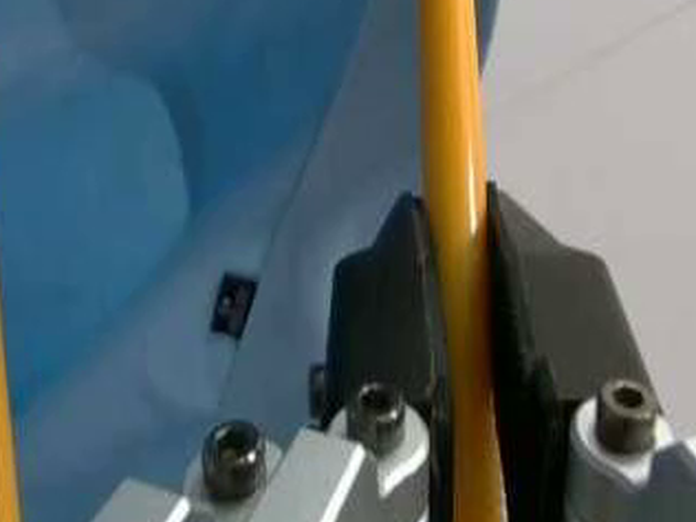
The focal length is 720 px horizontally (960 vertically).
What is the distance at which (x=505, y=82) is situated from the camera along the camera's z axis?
24.34 inches

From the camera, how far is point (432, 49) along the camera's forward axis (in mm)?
131

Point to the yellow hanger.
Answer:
[452, 51]

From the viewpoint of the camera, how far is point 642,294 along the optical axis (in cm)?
55.9

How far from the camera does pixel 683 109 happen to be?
0.576 metres

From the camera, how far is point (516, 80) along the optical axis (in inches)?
24.32

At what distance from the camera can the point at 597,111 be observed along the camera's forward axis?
1.952 feet

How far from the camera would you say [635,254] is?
0.567 meters
